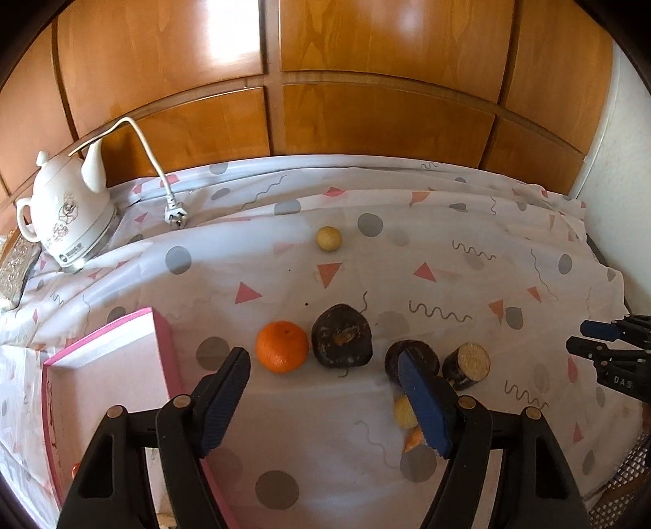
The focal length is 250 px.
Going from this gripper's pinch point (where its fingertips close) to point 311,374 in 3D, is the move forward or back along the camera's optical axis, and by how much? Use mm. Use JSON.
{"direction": "forward", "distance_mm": 54}

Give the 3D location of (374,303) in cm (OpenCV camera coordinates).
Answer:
(4.7, 1.9, 23.0)

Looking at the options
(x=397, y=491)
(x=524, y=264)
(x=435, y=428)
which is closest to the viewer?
(x=435, y=428)

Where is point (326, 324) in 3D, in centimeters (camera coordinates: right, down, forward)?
(0.2, 3.1, 18.5)

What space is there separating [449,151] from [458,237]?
0.195m

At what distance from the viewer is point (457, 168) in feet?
1.223

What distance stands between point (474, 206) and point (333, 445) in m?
0.341

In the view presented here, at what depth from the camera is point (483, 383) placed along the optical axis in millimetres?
179

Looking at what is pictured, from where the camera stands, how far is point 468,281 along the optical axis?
0.818 ft

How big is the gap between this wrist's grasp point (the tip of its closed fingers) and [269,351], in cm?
5.3

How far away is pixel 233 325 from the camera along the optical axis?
0.676 ft

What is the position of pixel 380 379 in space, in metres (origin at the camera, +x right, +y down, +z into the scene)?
(0.044, 0.076, 0.183)

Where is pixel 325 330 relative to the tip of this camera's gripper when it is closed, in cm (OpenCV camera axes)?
(0.1, 0.0, 5.2)

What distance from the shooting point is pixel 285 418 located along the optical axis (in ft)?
0.531

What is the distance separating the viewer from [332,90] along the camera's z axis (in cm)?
27.9

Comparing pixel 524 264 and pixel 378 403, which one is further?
pixel 524 264

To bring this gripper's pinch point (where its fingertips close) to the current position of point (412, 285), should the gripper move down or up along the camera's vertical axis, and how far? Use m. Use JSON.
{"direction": "up", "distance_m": 0.032}

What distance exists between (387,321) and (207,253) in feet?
0.639

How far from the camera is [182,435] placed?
54 millimetres

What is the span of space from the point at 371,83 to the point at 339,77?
0.048 meters

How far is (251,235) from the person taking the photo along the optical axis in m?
0.258

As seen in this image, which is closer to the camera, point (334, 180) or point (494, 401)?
point (494, 401)

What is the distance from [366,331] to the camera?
0.609 ft

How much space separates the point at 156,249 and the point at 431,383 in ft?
0.911

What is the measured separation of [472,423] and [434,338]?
15.8cm

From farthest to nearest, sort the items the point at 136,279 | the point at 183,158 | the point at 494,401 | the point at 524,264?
the point at 183,158
the point at 524,264
the point at 136,279
the point at 494,401

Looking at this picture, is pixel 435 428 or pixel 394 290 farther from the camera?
pixel 394 290
